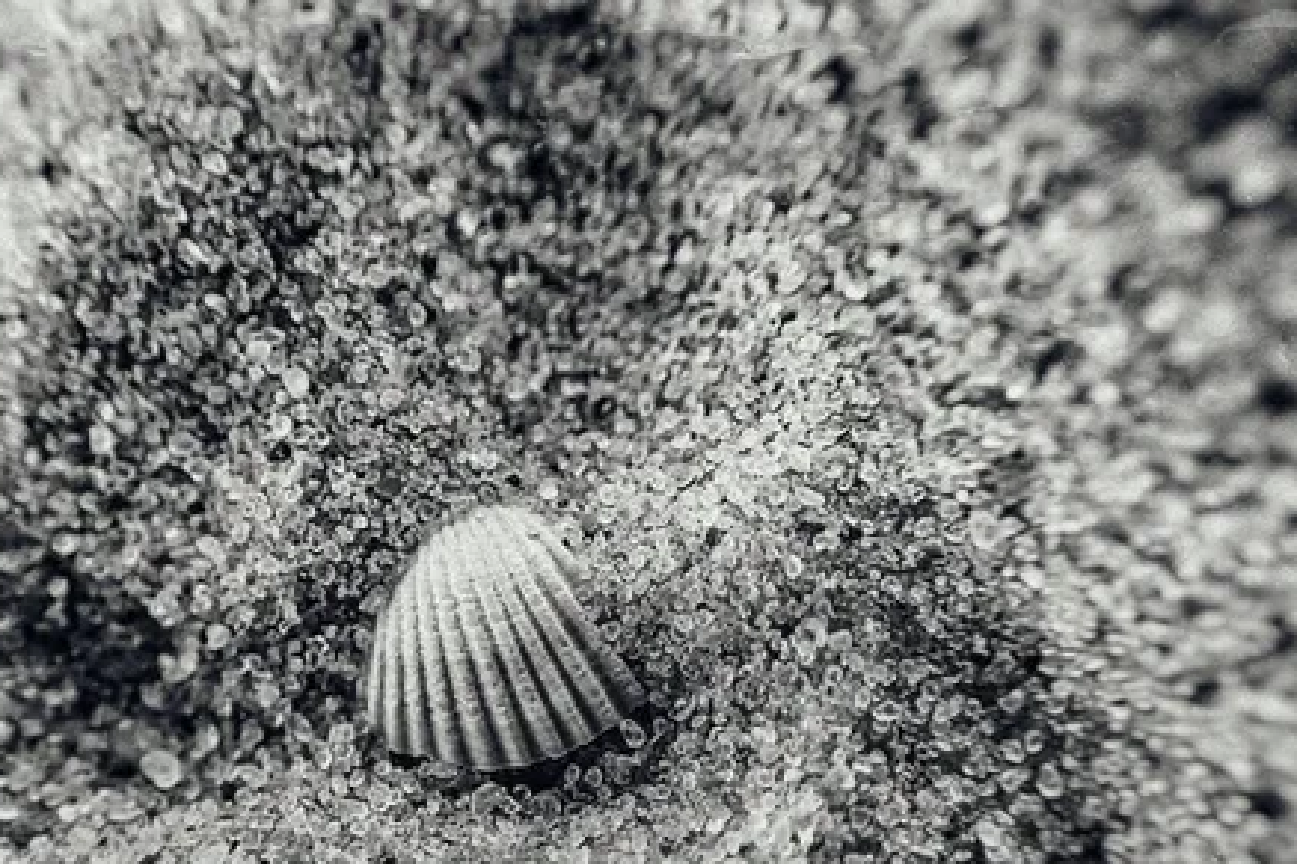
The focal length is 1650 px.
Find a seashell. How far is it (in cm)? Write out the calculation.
Position in the image: (494, 651)
Opposite edges: (458, 521), (523, 764)
Apparent size = sqrt((523 - 458)^2 + (764 - 521)^2) = 252 px
Actual size ≈ 1.3 cm
Distance = focal length * actual size / apparent size = 1650 * 1.3 / 252 = 8.5 cm
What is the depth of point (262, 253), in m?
0.08
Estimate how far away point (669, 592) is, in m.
0.09
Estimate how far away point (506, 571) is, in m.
0.09
